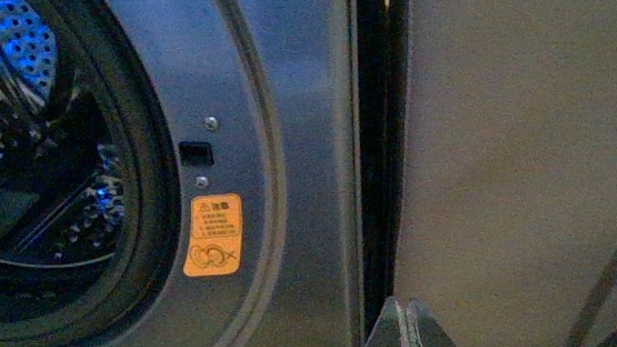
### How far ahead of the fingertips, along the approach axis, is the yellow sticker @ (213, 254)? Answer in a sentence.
The forward offset of the yellow sticker @ (213, 254) from the gripper's fingertips along the tool axis is 187 millimeters.

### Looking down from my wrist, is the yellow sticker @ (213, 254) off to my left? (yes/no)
Yes

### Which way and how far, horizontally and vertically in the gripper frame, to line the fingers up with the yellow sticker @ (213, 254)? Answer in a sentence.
To line the gripper up with the yellow sticker @ (213, 254) in its own frame, it should move 93 millimeters left and 125 millimeters down.

